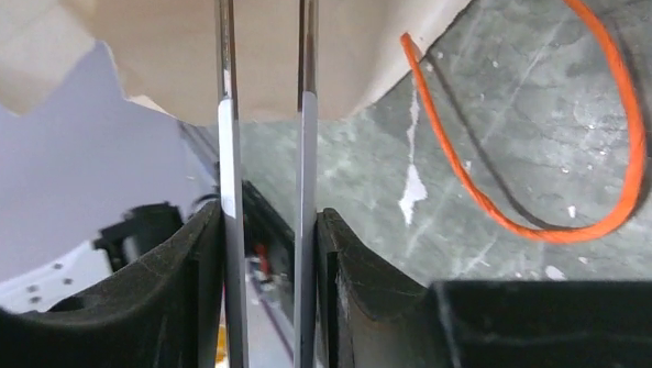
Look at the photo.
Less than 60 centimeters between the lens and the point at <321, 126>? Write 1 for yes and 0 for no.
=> 1
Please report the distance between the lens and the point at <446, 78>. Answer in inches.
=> Roughly 8.0 inches from the viewpoint.
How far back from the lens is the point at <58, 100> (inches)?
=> Close to 24.8 inches.
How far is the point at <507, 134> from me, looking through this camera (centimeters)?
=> Close to 18.5 centimeters.
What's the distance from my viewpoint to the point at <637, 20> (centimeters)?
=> 13.2 centimeters.
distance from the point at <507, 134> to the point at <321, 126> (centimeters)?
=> About 15.3 centimeters, straight-line.
